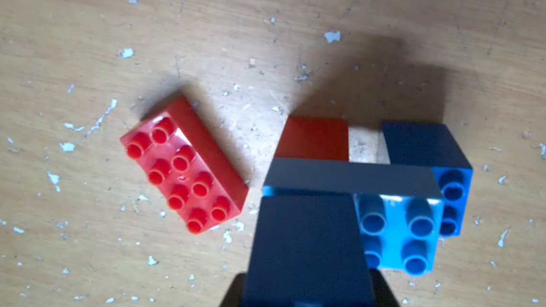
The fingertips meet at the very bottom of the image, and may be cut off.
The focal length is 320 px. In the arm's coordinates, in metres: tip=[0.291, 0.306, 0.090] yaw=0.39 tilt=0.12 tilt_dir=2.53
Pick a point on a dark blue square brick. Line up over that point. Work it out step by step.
Dark blue square brick: at (306, 248)
Going straight down, the gripper lands at: (298, 290)
Offset right in the picture ≈ 0.003 m
Offset up in the picture ≈ 0.020 m
Picture right, in the arm's axes = (cos(yaw), sin(yaw)) = (cos(0.39), sin(0.39)) = (0.925, 0.380)
Picture up, in the arm's axes = (-sin(yaw), cos(yaw)) = (-0.380, 0.925)
Move = offset right × picture right + offset up × picture up = 0.003 × (0.925, 0.380) + 0.020 × (-0.380, 0.925) = (-0.005, 0.020) m
Target = tip + move = (0.291, 0.306) + (-0.005, 0.020) = (0.286, 0.326) m
Distance to move = √((-0.005)² + 0.020²) = 0.021 m
Lined up already (within 0.02 m)? 0.021 ≥ 0.02, so no
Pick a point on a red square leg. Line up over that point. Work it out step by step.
Red square leg: at (313, 141)
Going straight down, the gripper lands at: (298, 290)
Offset right in the picture ≈ 0.003 m
Offset up in the picture ≈ 0.016 m
Picture right, in the arm's axes = (cos(yaw), sin(yaw)) = (cos(0.39), sin(0.39)) = (0.925, 0.380)
Picture up, in the arm's axes = (-sin(yaw), cos(yaw)) = (-0.380, 0.925)
Move = offset right × picture right + offset up × picture up = 0.003 × (0.925, 0.380) + 0.016 × (-0.380, 0.925) = (-0.003, 0.016) m
Target = tip + move = (0.291, 0.306) + (-0.003, 0.016) = (0.288, 0.322) m
Distance to move = √((-0.003)² + 0.016²) = 0.016 m
Lined up already (within 0.02 m)? 0.016 < 0.02, so yes
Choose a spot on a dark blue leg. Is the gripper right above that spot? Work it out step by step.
Dark blue leg: at (424, 145)
Going straight down, the gripper lands at: (298, 290)
Offset right in the picture ≈ 0.052 m
Offset up in the picture ≈ 0.015 m
Picture right, in the arm's axes = (cos(yaw), sin(yaw)) = (cos(0.39), sin(0.39)) = (0.925, 0.380)
Picture up, in the arm's axes = (-sin(yaw), cos(yaw)) = (-0.380, 0.925)
Move = offset right × picture right + offset up × picture up = 0.052 × (0.925, 0.380) + 0.015 × (-0.380, 0.925) = (0.042, 0.034) m
Target = tip + move = (0.291, 0.306) + (0.042, 0.034) = (0.333, 0.340) m
Distance to move = √(0.042² + 0.034²) = 0.054 m
Lined up (within 0.02 m)? 0.054 ≥ 0.02, so no
